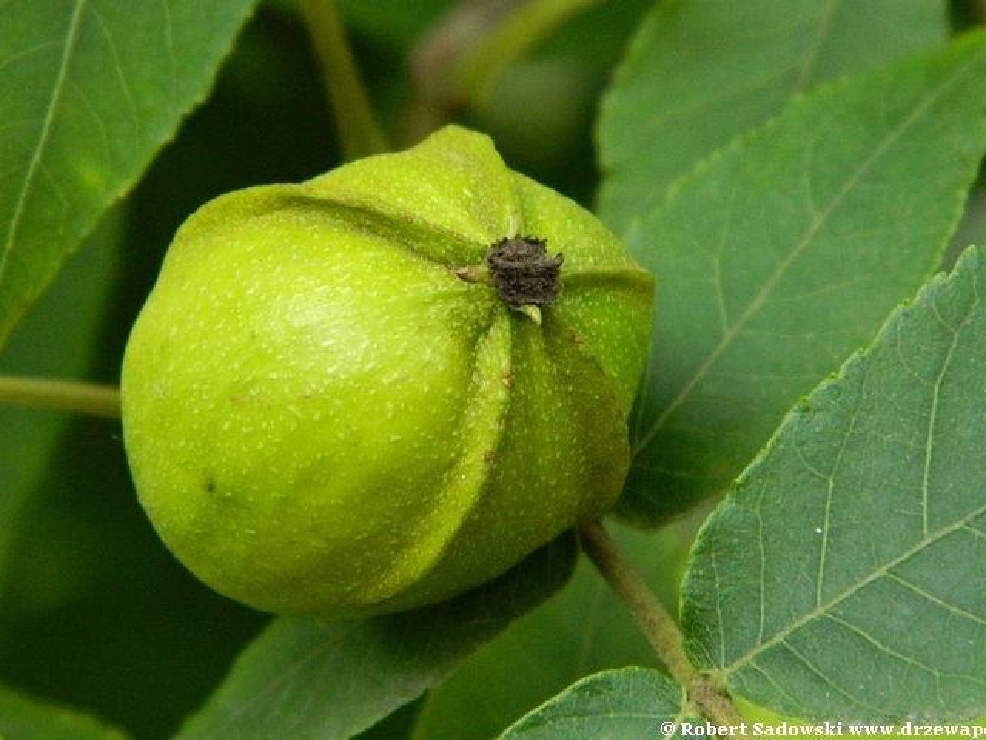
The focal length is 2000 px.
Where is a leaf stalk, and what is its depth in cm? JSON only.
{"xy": [655, 625], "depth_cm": 14.1}
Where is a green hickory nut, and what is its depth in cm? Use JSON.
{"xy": [381, 381], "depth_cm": 12.8}
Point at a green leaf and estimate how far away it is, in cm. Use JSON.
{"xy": [797, 258], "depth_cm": 15.7}
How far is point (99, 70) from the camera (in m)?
0.149
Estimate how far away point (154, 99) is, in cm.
14.9
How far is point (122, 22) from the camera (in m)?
0.149
